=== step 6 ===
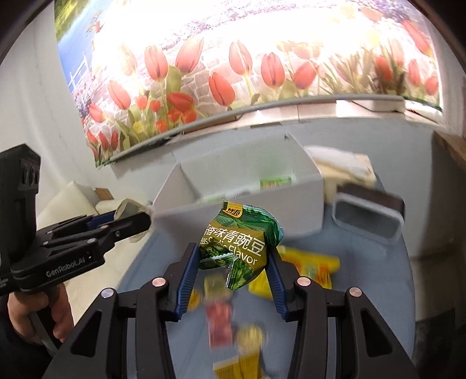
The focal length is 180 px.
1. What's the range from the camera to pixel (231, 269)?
Approximately 101 millimeters.
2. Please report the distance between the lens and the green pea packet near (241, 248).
Approximately 101 millimeters.
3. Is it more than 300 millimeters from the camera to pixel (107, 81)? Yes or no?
Yes.
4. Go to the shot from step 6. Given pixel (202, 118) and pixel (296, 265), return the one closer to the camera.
Pixel (296, 265).
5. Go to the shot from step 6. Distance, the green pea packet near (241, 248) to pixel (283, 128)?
Approximately 439 millimeters.
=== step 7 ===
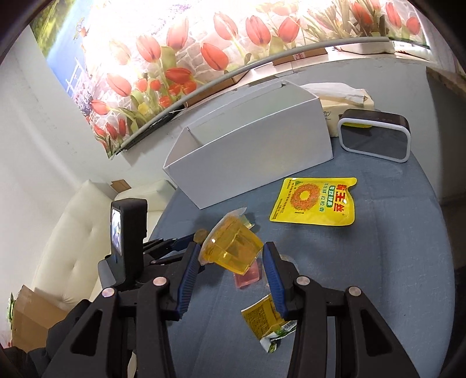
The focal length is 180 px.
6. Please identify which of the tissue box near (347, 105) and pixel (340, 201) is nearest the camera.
Pixel (340, 201).
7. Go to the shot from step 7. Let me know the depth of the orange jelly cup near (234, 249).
Approximately 116 millimeters.
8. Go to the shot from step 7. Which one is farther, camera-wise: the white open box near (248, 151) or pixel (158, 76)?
Pixel (158, 76).
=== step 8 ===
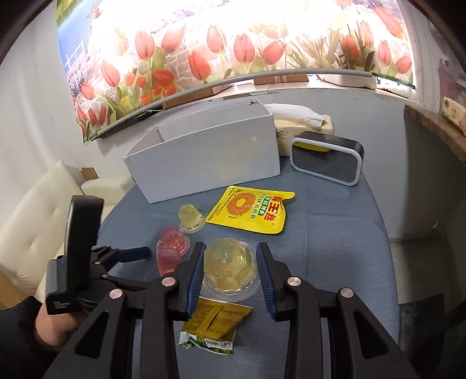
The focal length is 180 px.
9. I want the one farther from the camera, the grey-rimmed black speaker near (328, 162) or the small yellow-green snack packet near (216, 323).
The grey-rimmed black speaker.
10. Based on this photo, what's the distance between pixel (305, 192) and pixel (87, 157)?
Approximately 1279 millimeters.
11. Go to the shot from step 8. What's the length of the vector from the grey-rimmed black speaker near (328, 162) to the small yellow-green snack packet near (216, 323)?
Approximately 287 millimeters.
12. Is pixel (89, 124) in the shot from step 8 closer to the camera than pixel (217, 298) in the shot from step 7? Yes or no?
No.
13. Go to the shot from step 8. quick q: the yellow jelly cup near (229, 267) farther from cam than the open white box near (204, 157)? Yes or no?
No.
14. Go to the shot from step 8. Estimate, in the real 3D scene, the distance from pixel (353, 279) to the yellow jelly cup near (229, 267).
Approximately 158 millimeters.
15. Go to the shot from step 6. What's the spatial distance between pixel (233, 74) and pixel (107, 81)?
Approximately 457 millimeters.
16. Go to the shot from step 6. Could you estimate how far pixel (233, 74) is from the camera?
Approximately 376 millimeters.
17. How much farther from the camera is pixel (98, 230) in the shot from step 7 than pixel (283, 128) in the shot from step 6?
550 millimeters.
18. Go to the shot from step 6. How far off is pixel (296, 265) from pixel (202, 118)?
Approximately 451 millimeters.
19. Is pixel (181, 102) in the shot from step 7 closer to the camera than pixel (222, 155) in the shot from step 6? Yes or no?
No.
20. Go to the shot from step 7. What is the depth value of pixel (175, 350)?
Approximately 186 millimeters.
